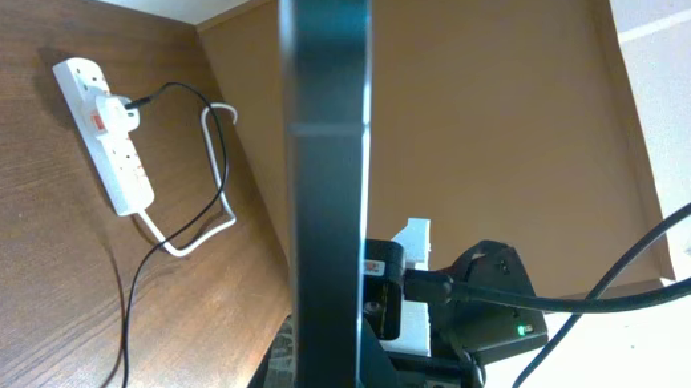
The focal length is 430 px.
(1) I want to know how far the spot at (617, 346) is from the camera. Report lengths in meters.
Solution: The spot at (617, 346) sits about 2.312 m away.
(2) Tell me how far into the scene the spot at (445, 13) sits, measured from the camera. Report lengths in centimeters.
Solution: Estimated at 84.7 cm.
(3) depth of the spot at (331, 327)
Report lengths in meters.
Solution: About 0.063 m from the camera.
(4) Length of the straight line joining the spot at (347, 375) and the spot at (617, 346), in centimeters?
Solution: The distance is about 277.0 cm.
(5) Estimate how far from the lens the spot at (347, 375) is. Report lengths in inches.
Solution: Somewhere near 2.6 in.
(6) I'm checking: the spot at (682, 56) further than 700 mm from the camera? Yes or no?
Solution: yes
